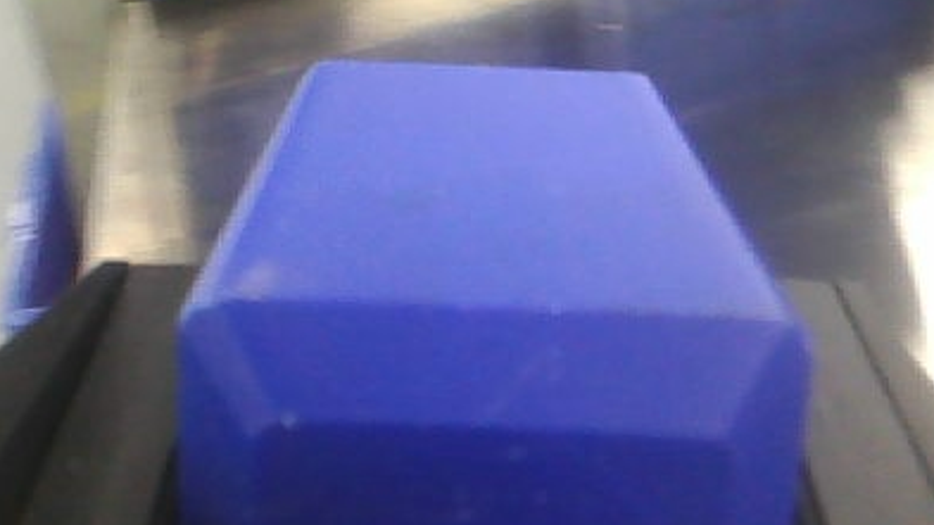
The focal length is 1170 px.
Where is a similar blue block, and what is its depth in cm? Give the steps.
Location: (495, 355)
Edge pixels: (181, 391), (806, 391)
Span in pixels = 806 - 181 = 625 px
Actual span ≈ 4.2 cm
Distance = focal length * actual span / span in pixels = 1170 * 4.2 / 625 = 7.9 cm
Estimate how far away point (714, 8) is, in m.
0.621
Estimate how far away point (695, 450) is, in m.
0.073
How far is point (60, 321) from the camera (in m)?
0.099
